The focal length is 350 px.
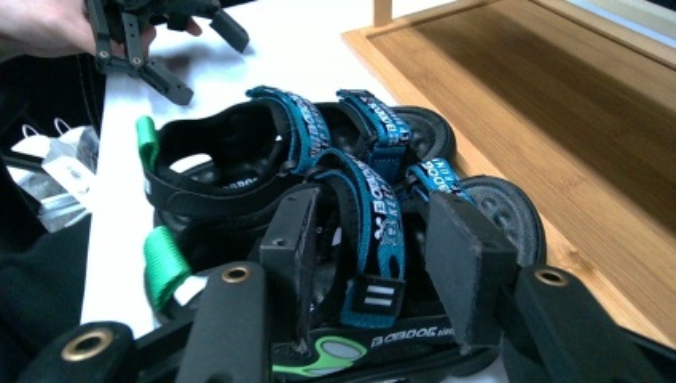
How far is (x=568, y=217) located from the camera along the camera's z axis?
0.659 feet

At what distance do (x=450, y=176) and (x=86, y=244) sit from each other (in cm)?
34.1

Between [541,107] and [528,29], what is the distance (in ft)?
0.407

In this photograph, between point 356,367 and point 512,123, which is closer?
point 356,367

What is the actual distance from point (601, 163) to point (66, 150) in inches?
45.73

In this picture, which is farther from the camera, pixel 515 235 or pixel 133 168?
pixel 133 168

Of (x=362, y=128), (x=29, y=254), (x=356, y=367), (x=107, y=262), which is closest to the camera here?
(x=356, y=367)

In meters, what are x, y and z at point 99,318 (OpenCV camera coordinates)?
(-0.136, 0.073, 0.196)

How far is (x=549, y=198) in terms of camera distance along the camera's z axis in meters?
0.211

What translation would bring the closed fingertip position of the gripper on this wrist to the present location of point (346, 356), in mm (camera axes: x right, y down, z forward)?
(-5, 56, 17)

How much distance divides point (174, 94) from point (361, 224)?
0.856 feet

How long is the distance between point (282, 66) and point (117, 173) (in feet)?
0.608

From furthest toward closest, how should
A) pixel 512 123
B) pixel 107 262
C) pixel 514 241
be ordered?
pixel 512 123 → pixel 107 262 → pixel 514 241

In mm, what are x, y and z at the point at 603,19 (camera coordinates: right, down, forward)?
(257, -165, 332)

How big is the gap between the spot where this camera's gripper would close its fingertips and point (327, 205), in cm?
1.4

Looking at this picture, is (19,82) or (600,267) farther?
(19,82)

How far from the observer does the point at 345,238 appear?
4.05 inches

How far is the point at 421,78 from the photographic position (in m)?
0.305

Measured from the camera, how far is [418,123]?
0.730 ft

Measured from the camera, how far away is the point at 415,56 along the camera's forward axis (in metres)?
0.330

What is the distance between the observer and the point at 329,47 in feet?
1.209

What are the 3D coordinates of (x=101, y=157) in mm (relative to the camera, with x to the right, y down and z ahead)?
(-198, -29, 289)

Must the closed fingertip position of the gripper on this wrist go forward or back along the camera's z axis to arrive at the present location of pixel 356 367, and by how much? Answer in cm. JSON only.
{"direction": "forward", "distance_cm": 2.8}

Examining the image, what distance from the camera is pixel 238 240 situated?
0.178 metres

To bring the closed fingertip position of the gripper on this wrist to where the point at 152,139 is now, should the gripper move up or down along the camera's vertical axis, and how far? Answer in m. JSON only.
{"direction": "up", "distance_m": 0.029}

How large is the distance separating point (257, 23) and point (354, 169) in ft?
1.269

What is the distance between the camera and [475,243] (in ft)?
0.233
